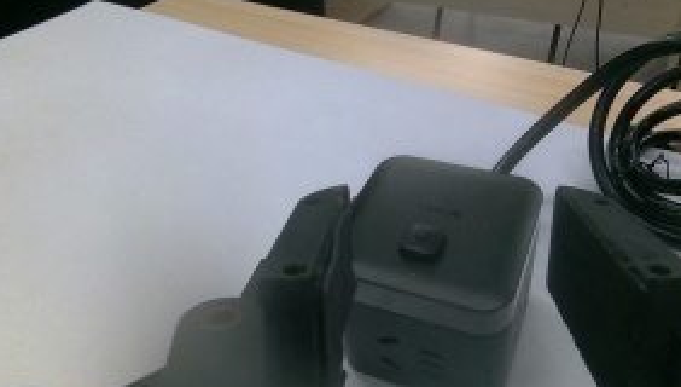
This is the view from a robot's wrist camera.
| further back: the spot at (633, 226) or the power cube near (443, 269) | the power cube near (443, 269) |
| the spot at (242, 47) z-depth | 41.6 centimeters |
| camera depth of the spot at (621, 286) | 7.1 centimeters |
